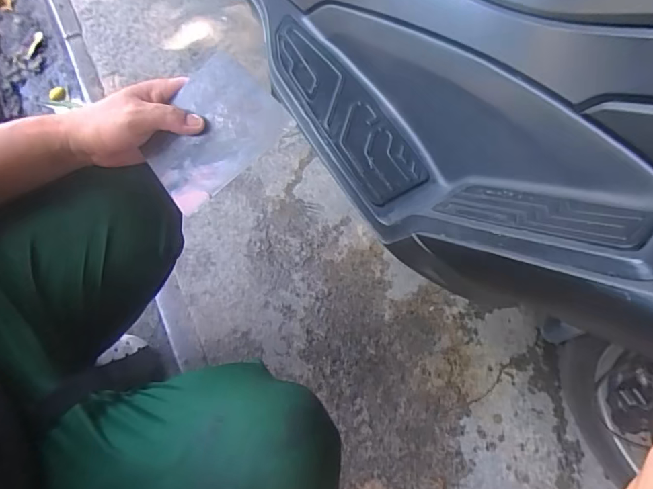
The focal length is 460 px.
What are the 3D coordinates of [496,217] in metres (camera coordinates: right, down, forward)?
(0.159, -0.025, 0.431)

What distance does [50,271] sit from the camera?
1.513ft

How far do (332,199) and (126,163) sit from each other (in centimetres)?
57.6

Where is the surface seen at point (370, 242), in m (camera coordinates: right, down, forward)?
(0.091, -0.004, 0.964)

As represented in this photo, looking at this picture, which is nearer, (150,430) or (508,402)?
(150,430)

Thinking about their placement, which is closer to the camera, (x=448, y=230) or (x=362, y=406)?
(x=448, y=230)

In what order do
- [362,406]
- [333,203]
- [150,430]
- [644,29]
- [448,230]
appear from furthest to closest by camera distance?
[333,203]
[362,406]
[448,230]
[150,430]
[644,29]

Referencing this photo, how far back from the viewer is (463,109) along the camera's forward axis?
1.850 ft

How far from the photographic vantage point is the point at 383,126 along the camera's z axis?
644mm

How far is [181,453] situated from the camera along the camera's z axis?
38.3 cm

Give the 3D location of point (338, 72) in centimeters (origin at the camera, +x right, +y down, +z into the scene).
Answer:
(1.8, -25.3, 67.6)

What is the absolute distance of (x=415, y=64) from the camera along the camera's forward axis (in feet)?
1.92

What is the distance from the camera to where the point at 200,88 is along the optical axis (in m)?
0.44

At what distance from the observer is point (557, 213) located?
0.39m

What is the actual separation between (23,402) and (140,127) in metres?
0.27

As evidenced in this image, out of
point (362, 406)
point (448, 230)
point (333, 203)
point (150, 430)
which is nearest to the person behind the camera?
point (150, 430)

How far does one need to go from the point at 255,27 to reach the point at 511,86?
3.135 ft

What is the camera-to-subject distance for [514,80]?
479 millimetres

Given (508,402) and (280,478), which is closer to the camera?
(280,478)

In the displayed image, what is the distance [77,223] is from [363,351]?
1.780 ft

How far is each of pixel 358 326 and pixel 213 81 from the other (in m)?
0.56

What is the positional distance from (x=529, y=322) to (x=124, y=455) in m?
0.77

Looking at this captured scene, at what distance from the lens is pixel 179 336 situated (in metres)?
0.85
